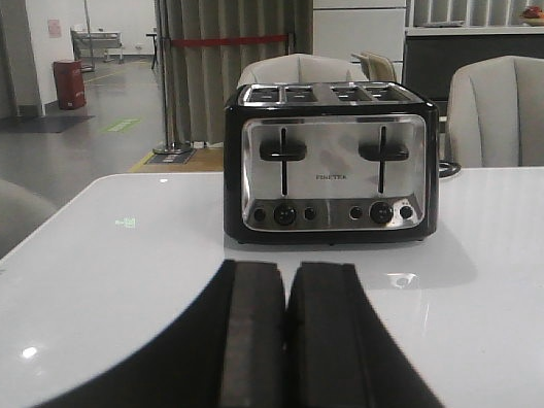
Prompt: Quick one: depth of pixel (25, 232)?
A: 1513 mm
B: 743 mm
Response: B

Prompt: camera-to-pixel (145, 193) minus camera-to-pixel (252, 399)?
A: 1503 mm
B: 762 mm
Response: B

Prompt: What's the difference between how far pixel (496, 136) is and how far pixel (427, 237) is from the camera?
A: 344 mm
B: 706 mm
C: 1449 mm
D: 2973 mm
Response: B

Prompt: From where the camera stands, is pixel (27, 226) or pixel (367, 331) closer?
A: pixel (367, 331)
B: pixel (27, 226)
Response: A

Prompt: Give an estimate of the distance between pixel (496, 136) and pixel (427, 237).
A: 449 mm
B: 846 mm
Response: B

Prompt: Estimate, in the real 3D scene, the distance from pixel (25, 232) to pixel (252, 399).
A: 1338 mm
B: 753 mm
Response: B

